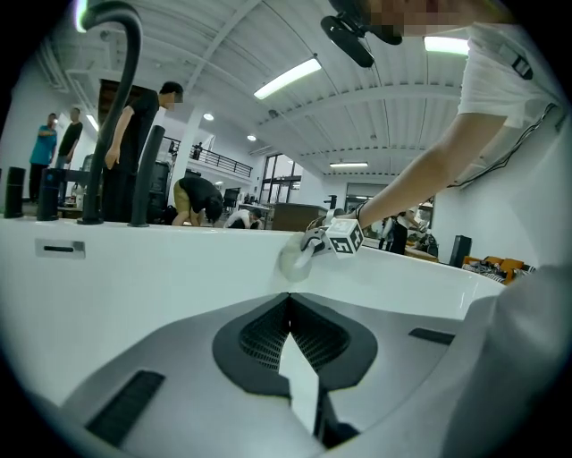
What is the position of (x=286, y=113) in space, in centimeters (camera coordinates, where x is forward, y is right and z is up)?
(227.8, 0.8, 232.3)

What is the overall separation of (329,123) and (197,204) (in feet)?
9.665

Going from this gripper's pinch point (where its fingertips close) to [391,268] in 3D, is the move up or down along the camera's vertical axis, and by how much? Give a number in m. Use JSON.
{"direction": "down", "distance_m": 0.084}

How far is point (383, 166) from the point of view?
140.71 inches

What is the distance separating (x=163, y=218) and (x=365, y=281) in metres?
2.482

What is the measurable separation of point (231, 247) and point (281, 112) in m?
3.134

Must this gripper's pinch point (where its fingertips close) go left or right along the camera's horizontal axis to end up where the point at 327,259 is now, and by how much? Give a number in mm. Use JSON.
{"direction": "right", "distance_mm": 136}

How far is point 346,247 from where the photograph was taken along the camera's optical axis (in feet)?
0.970

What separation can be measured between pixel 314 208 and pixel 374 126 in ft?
8.893

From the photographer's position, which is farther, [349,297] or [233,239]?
[349,297]

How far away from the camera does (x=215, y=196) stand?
1540 mm

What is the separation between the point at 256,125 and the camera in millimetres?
2789

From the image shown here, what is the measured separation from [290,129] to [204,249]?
3565mm

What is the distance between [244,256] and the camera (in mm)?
325

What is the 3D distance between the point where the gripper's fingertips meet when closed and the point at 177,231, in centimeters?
23.4

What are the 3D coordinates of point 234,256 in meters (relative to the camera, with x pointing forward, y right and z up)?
(0.304, -0.122, -0.071)

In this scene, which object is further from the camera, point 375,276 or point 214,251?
point 375,276

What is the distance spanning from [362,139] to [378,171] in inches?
76.32

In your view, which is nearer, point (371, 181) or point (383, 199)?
point (383, 199)

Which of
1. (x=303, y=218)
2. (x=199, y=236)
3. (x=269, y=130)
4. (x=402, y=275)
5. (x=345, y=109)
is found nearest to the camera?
(x=199, y=236)

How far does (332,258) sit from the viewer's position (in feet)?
1.452

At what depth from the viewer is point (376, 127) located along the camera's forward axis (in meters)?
2.068

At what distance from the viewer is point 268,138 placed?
10.189 ft

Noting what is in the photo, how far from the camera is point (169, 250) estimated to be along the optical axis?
196 mm

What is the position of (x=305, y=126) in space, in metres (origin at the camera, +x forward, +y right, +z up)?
(2.672, 0.441, 2.306)

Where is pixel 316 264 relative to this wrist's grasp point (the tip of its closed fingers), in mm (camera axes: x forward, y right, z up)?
(355, 102, -82)

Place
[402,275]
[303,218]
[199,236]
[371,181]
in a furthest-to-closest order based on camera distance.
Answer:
[371,181]
[303,218]
[402,275]
[199,236]
